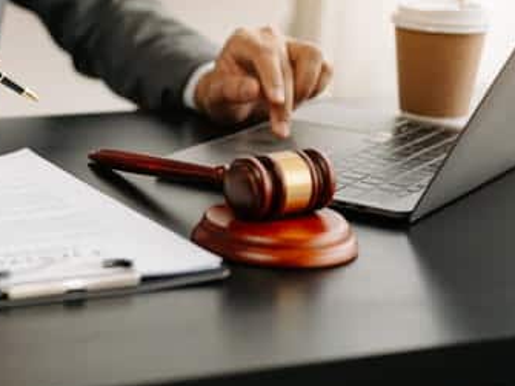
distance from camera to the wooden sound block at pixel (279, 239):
4.6 ft
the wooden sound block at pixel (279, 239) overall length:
0.4 ft
